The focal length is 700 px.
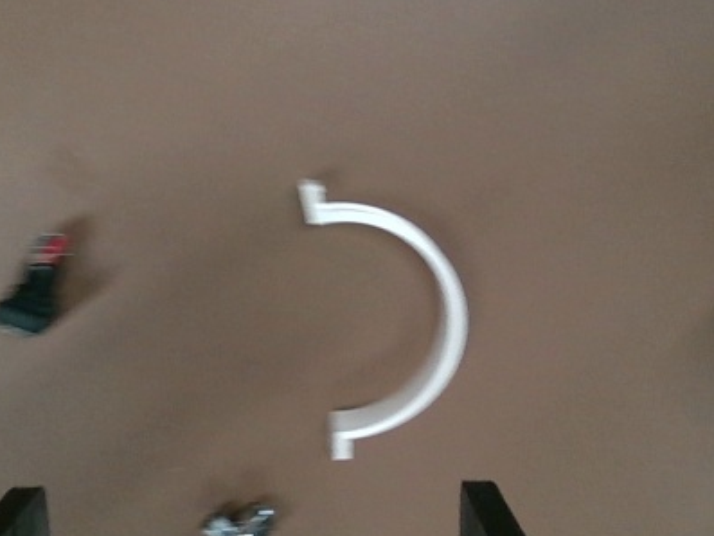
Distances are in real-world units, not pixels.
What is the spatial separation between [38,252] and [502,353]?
315 millimetres

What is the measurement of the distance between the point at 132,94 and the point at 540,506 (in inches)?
16.19

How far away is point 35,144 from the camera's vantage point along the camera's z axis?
419mm

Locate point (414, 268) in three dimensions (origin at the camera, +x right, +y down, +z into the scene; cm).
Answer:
(3.7, 0.0, 46.9)

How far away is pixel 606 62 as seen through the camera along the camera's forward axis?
443mm

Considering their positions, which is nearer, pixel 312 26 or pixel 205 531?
pixel 312 26

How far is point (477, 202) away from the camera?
18.13 inches

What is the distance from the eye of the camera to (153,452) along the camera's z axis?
19.24 inches

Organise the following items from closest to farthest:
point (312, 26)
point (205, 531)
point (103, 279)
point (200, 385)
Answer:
point (312, 26), point (103, 279), point (200, 385), point (205, 531)

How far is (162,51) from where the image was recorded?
1.349 ft

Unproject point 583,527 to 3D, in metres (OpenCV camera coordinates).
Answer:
(0.169, 0.195, 0.545)

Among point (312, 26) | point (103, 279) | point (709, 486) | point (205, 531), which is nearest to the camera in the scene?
point (312, 26)

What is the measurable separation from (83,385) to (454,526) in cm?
28.9

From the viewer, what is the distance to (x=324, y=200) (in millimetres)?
449

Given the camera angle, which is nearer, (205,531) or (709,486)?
(205,531)

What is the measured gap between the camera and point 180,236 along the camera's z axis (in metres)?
0.446

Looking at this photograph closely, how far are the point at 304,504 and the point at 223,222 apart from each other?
0.218 metres

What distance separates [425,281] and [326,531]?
20.4 cm

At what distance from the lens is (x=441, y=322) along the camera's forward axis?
1.582 feet

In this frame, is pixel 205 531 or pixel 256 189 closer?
pixel 256 189

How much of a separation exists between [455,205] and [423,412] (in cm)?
15.0

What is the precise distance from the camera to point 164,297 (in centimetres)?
45.6

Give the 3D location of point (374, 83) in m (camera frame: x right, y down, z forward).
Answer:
(0.011, -0.115, 0.431)
